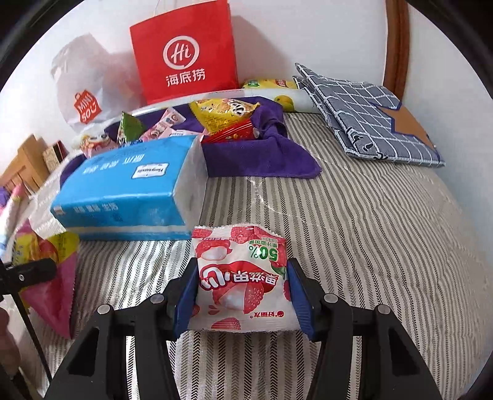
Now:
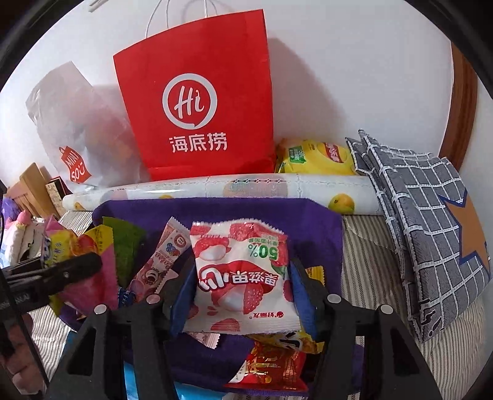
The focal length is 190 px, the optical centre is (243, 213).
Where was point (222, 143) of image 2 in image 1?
[202, 75]
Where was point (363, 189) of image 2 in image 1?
[300, 94]
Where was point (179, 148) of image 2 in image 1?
[172, 82]
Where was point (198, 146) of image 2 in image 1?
[185, 79]
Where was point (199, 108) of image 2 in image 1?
[187, 56]
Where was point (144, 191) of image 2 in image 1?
[147, 109]
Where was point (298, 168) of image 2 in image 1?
[253, 87]
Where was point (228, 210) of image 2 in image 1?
hidden
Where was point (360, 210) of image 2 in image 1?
[299, 107]
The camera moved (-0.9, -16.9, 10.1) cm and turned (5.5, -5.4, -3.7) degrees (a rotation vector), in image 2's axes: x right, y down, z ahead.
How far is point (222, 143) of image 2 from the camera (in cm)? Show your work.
Same point in image 1: (202, 75)
Lens distortion: too large to triangulate
Depth: about 25.3 cm
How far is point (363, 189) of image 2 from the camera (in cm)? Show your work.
Same point in image 1: (300, 94)
Lens distortion: too large to triangulate
Depth: about 22.4 cm
